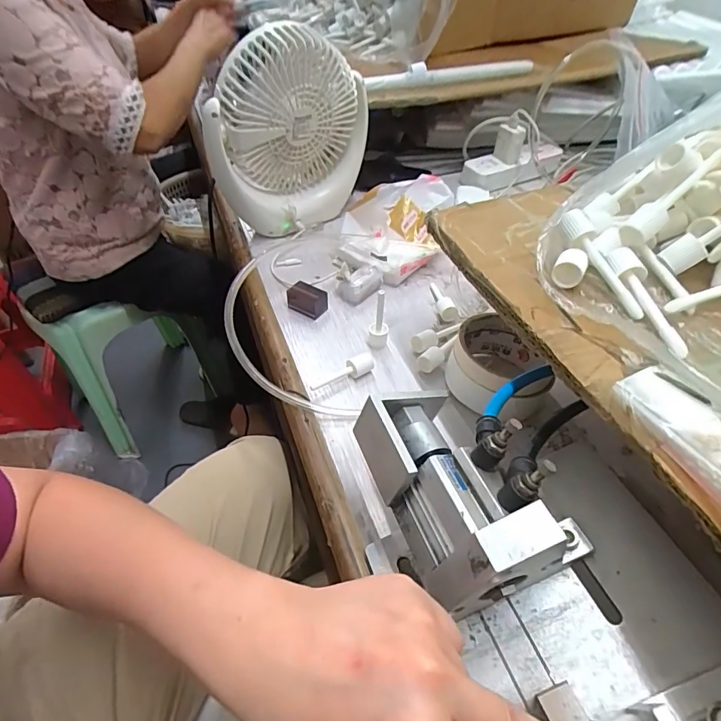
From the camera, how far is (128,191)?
0.80 metres

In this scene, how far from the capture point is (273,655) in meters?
0.17

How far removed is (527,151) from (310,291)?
422 millimetres

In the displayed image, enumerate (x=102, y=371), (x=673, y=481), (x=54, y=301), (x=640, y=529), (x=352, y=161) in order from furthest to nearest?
(x=102, y=371) → (x=54, y=301) → (x=352, y=161) → (x=640, y=529) → (x=673, y=481)

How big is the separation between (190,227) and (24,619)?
753mm

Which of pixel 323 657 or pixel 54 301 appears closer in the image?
pixel 323 657

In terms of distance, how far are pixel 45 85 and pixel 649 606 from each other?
83.8cm

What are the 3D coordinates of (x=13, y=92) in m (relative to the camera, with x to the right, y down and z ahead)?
(-0.486, -0.375, 0.613)

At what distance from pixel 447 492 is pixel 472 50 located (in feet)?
2.63

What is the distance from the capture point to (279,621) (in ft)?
0.59

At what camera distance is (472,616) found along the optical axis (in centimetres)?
25.2

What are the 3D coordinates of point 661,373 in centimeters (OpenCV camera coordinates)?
(14.5, 0.6, 22.2)

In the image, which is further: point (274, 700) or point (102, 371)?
point (102, 371)

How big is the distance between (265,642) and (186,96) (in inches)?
31.58

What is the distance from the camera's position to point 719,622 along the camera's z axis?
0.727ft

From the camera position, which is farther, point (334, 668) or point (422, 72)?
point (422, 72)

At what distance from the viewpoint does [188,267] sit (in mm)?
849

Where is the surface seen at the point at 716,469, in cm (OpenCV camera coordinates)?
(14.2, 4.4, 18.5)

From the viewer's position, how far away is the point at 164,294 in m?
0.89

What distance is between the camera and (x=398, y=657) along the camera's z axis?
0.520ft

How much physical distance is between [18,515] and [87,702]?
16.4 centimetres

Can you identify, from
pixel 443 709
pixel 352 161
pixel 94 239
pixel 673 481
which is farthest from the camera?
pixel 94 239

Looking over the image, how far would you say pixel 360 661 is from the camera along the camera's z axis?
0.16 metres
